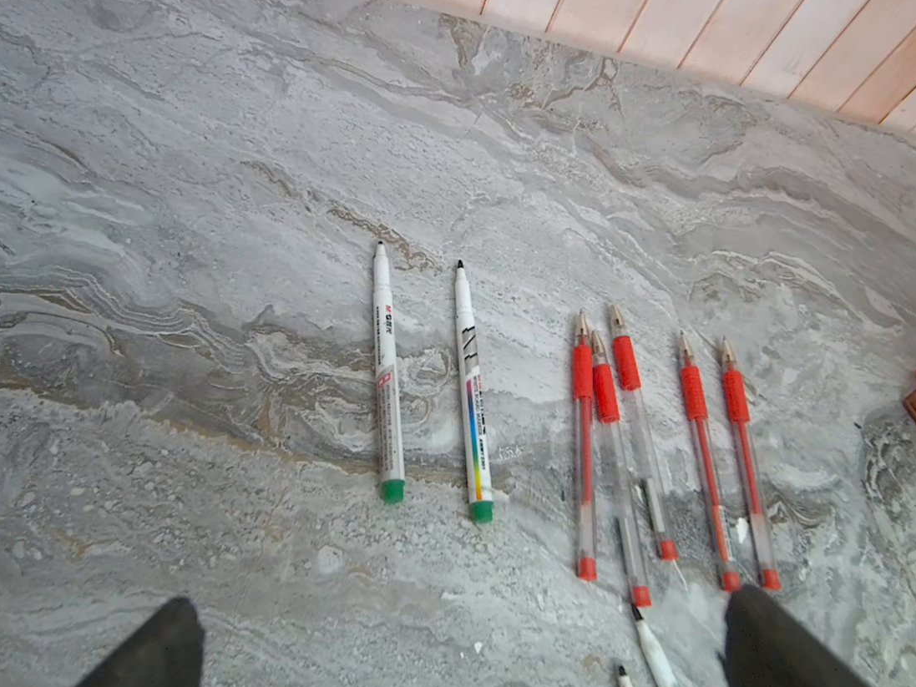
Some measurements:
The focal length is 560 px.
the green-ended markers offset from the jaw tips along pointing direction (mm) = 164
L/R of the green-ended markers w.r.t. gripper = left
